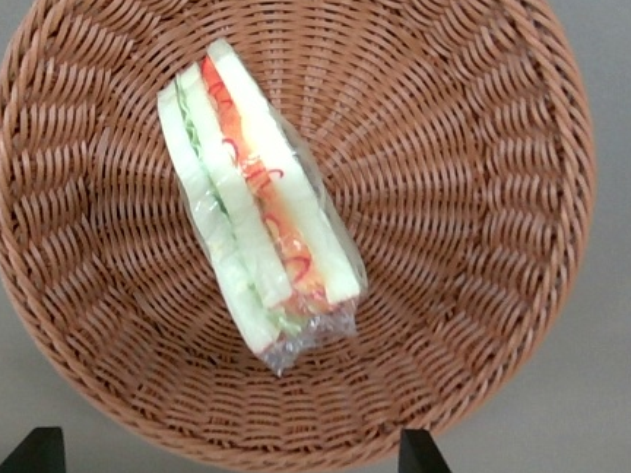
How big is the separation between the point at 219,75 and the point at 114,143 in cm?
8.2

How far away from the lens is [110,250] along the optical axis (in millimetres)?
316

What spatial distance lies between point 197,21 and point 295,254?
15.0 centimetres

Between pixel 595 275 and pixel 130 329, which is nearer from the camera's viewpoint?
pixel 130 329

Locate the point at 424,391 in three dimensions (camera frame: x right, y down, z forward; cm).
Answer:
(5.9, 8.5, 31.2)

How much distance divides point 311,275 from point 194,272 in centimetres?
13.0

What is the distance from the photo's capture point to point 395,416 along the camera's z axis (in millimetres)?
310

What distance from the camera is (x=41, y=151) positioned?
275 millimetres

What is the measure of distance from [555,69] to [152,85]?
195mm

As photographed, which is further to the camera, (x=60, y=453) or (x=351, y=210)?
(x=351, y=210)

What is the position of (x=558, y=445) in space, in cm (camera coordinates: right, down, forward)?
(16.0, 13.8, 37.8)

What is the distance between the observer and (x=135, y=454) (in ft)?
1.186

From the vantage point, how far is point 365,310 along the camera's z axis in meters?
0.328

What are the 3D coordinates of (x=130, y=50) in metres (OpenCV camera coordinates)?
(-0.095, -0.096, 0.289)

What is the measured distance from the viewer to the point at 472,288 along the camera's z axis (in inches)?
12.59

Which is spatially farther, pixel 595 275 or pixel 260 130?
pixel 595 275

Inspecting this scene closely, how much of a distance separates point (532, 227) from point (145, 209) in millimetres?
203

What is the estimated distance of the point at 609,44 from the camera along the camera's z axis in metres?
0.318

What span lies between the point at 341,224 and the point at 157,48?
14.3 centimetres

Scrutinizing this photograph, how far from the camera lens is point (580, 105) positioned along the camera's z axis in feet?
0.866

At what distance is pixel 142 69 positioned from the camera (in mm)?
293

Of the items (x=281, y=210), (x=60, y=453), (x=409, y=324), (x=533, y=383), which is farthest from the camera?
(x=533, y=383)

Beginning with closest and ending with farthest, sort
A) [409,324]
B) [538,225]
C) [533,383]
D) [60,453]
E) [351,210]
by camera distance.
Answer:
[60,453]
[538,225]
[351,210]
[409,324]
[533,383]
